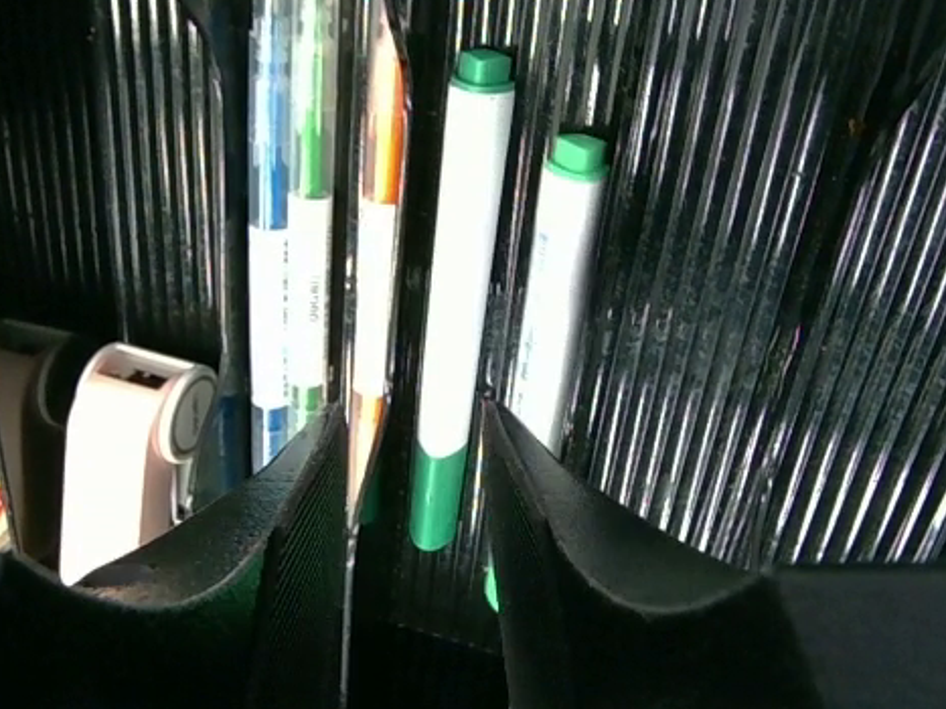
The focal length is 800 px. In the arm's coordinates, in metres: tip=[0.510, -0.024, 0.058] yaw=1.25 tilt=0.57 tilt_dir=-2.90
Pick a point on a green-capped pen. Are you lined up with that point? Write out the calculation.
Green-capped pen: at (458, 292)
Spot straight below the gripper: (462, 336)
Error right in the picture ≈ 0.000 m
Error up in the picture ≈ 0.010 m
Picture right, in the arm's axes = (cos(yaw), sin(yaw)) = (cos(1.25), sin(1.25)) = (0.315, 0.949)
Picture up, in the arm's axes = (-sin(yaw), cos(yaw)) = (-0.949, 0.315)
Move = error right × picture right + error up × picture up = 0.000 × (0.315, 0.949) + 0.010 × (-0.949, 0.315) = (-0.009, 0.003) m
Target = tip + move = (0.510, -0.024) + (-0.009, 0.003) = (0.501, -0.021) m
Distance to move = √((-0.009)² + 0.003²) = 0.009 m
Lined up (within 0.02 m)? 0.009 < 0.02, so yes
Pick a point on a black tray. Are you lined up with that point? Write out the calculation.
Black tray: at (772, 213)
Spot straight below the gripper: (462, 336)
Error right in the picture ≈ 0.060 m
Error up in the picture ≈ 0.033 m
Picture right, in the arm's axes = (cos(yaw), sin(yaw)) = (cos(1.25), sin(1.25)) = (0.315, 0.949)
Picture up, in the arm's axes = (-sin(yaw), cos(yaw)) = (-0.949, 0.315)
Move = error right × picture right + error up × picture up = 0.060 × (0.315, 0.949) + 0.033 × (-0.949, 0.315) = (-0.012, 0.067) m
Target = tip + move = (0.510, -0.024) + (-0.012, 0.067) = (0.498, 0.043) m
Distance to move = √((-0.012)² + 0.067²) = 0.068 m
Lined up (within 0.02 m)? 0.068 ≥ 0.02, so no
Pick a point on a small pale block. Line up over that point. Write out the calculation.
Small pale block: at (134, 446)
Spot straight below the gripper: (462, 336)
Error right in the picture ≈ -0.074 m
Error up in the picture ≈ -0.030 m
Picture right, in the arm's axes = (cos(yaw), sin(yaw)) = (cos(1.25), sin(1.25)) = (0.315, 0.949)
Picture up, in the arm's axes = (-sin(yaw), cos(yaw)) = (-0.949, 0.315)
Move = error right × picture right + error up × picture up = -0.074 × (0.315, 0.949) + (-0.030) × (-0.949, 0.315) = (0.005, -0.080) m
Target = tip + move = (0.510, -0.024) + (0.005, -0.080) = (0.515, -0.104) m
Distance to move = √(0.005² + (-0.080)²) = 0.080 m
Lined up before moving (within 0.02 m)? 0.080 ≥ 0.02, so no
